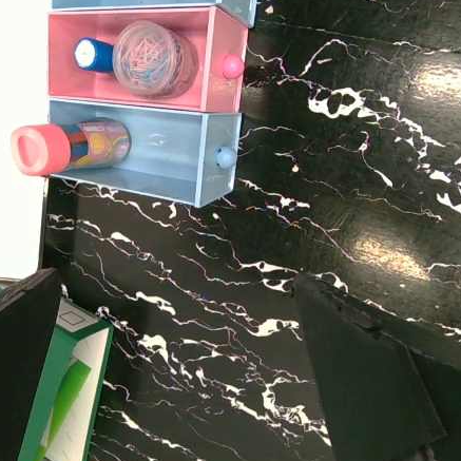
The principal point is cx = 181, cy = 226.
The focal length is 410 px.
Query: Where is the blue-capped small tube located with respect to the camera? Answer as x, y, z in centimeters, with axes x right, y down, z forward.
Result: (-7.7, -15.0, 35.7)
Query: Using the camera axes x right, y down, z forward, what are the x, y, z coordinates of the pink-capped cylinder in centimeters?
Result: (-9.5, -6.8, 35.1)
